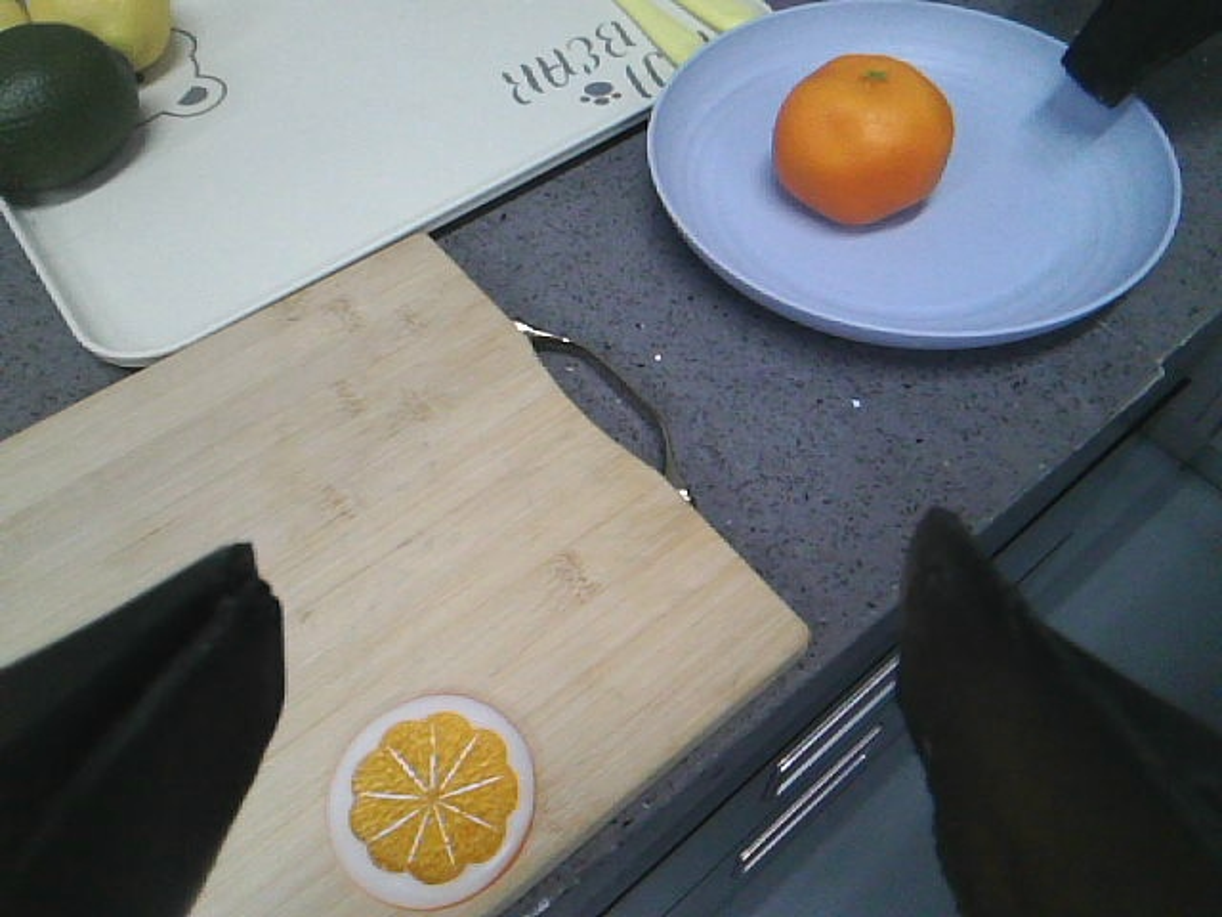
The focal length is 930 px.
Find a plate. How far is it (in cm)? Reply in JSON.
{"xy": [1051, 214], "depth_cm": 42.4}
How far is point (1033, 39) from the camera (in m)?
0.46
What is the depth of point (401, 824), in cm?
26.0
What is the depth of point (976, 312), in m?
0.39
